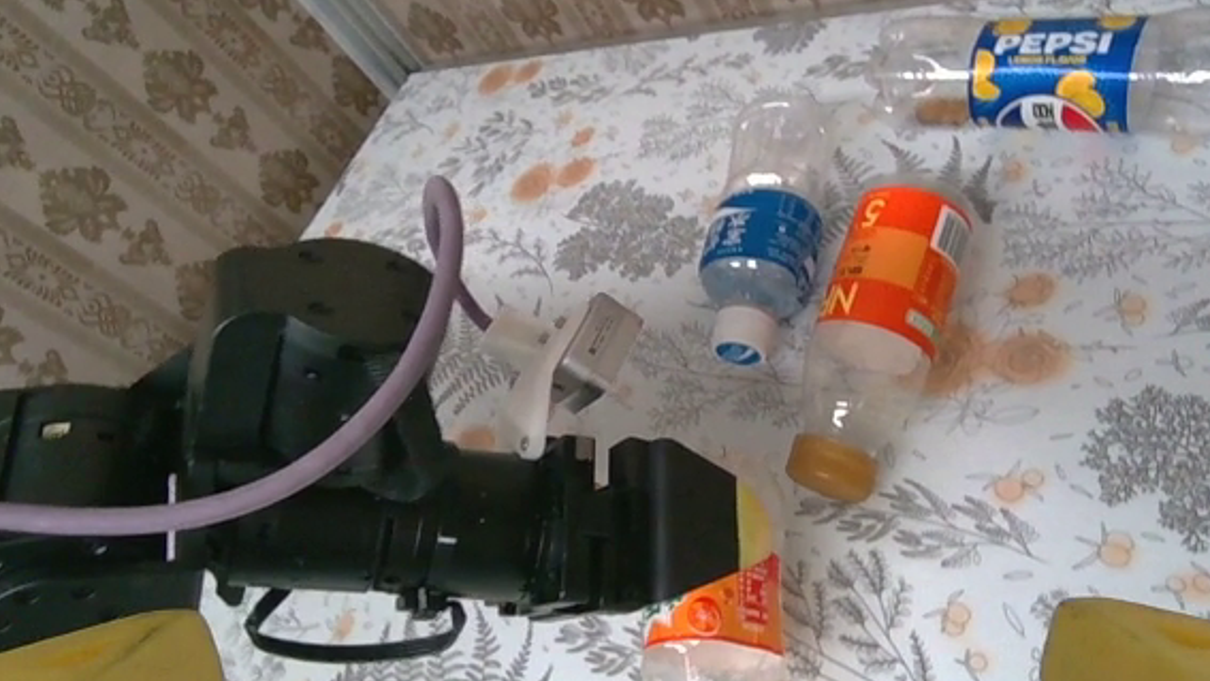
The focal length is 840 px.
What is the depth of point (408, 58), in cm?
92.5
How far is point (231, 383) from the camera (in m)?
0.232
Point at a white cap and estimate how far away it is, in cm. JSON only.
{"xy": [745, 338], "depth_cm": 43.2}
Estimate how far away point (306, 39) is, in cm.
86.7
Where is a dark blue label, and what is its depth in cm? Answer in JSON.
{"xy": [1044, 73], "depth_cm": 41.6}
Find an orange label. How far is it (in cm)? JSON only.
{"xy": [897, 274], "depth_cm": 38.7}
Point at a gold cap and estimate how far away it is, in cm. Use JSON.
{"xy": [839, 472], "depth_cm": 37.1}
